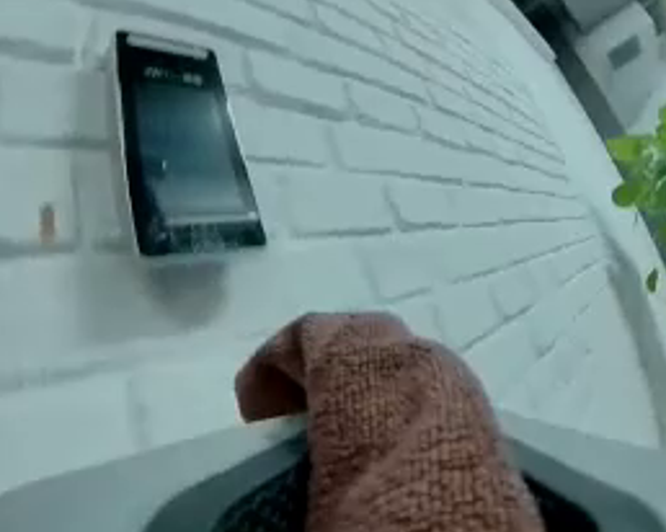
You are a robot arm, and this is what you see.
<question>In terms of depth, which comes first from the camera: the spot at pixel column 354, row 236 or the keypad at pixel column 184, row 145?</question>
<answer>keypad at pixel column 184, row 145</answer>
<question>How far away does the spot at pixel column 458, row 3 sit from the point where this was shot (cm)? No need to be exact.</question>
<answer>103</answer>
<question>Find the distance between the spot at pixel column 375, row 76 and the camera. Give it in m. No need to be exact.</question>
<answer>0.45</answer>
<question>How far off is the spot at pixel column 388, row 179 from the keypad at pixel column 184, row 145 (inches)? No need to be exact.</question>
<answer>9</answer>
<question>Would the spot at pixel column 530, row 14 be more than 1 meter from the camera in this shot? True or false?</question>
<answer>True</answer>
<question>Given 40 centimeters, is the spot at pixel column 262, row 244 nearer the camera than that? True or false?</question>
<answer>True</answer>
